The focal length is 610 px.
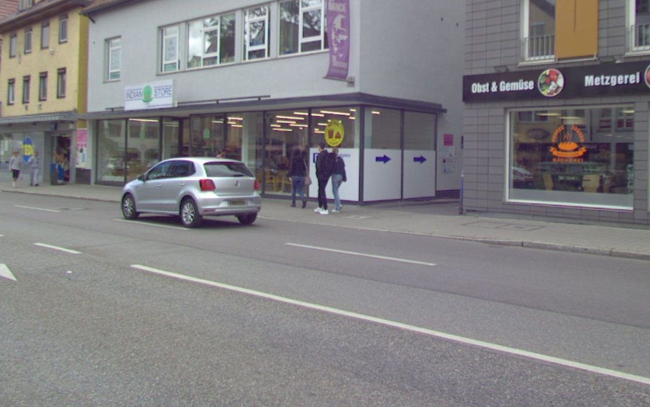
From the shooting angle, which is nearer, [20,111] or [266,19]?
[266,19]

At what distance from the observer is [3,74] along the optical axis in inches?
1457

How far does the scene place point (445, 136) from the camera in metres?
21.1

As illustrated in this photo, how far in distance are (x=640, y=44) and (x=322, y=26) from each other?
966cm

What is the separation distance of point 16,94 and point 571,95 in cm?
3238

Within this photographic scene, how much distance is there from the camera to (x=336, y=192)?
16442 millimetres

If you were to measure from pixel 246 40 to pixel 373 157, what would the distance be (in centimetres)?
670

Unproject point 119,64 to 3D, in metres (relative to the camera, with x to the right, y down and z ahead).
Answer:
(-9.22, -6.07, 27.54)

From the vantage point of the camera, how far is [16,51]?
3556 cm

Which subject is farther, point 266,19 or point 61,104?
point 61,104

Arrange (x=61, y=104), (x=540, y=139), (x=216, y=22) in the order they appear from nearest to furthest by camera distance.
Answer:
(x=540, y=139), (x=216, y=22), (x=61, y=104)

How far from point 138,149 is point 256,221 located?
18.9 meters

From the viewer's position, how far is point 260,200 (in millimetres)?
12005

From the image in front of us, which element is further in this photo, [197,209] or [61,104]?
[61,104]

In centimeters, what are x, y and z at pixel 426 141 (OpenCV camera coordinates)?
(356, -208, 2111)

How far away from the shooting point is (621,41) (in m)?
12.3

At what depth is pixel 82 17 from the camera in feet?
99.0

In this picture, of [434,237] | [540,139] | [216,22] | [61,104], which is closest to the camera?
[434,237]

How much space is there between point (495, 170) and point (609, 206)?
276 cm

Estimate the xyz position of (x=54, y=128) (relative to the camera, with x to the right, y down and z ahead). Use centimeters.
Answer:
(-1369, -376, 3160)

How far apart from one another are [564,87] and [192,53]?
1564 cm

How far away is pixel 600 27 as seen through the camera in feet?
41.2

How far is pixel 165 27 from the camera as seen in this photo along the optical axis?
81.8 feet
